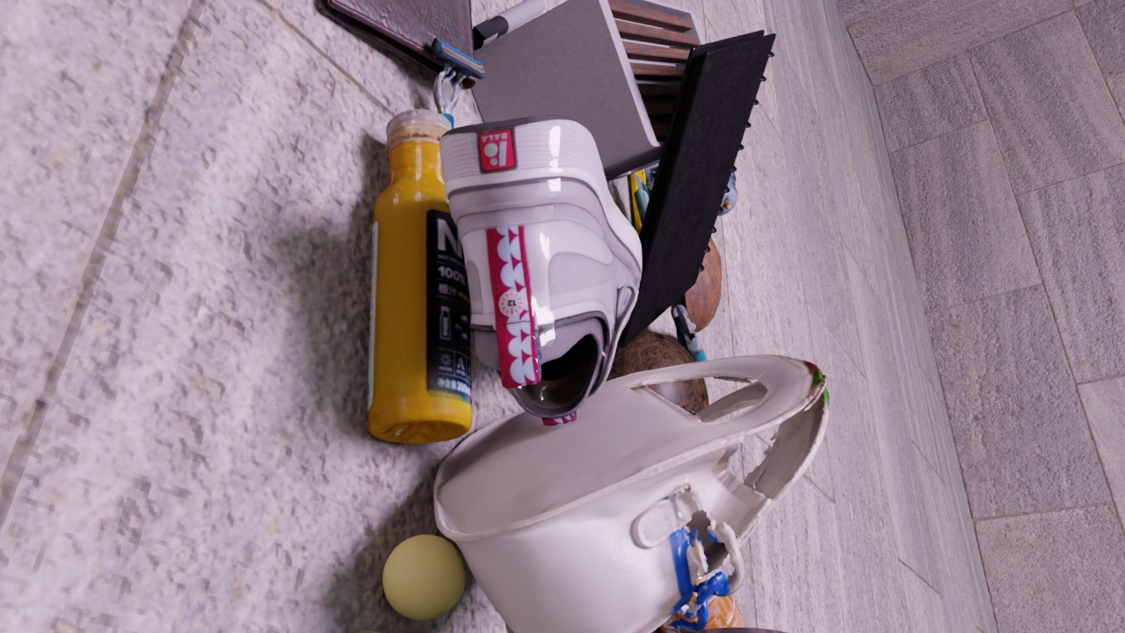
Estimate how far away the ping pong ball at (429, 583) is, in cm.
39.3
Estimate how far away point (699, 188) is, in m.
0.636
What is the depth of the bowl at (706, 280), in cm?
83.2
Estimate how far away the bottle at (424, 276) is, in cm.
44.3
